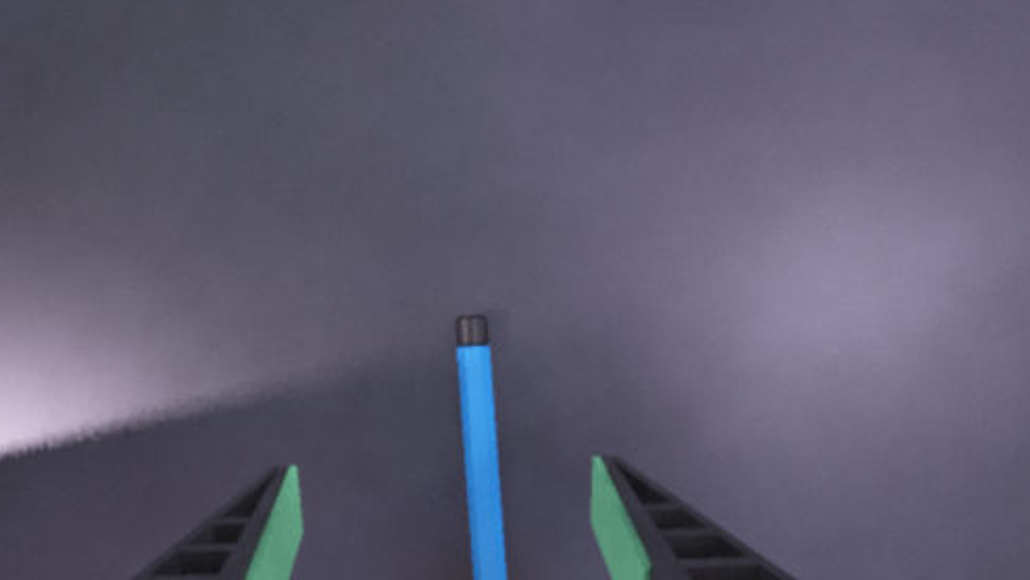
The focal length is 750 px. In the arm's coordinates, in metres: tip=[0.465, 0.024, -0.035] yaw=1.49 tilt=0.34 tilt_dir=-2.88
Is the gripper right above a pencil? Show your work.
Pencil: pixel (480, 460)
Spot straight below the gripper: (467, 456)
Gap right in the image ≈ 0.004 m
Gap up in the image ≈ -0.001 m
Image right, in the arm's axes = (cos(yaw), sin(yaw)) = (cos(1.49), sin(1.49)) = (0.081, 0.997)
Image up, in the arm's axes = (-sin(yaw), cos(yaw)) = (-0.997, 0.081)
Move = gap right * image right + gap up * image up = 0.004 * (0.081, 0.997) + (-0.001) * (-0.997, 0.081) = (0.001, 0.004) m
New position = tip + move = (0.465, 0.024) + (0.001, 0.004) = (0.466, 0.028) m
Distance to move = sqrt(0.001^2 + 0.004^2) = 0.004 m
Lined up (within 0.02 m)? 0.004 < 0.02, so yes
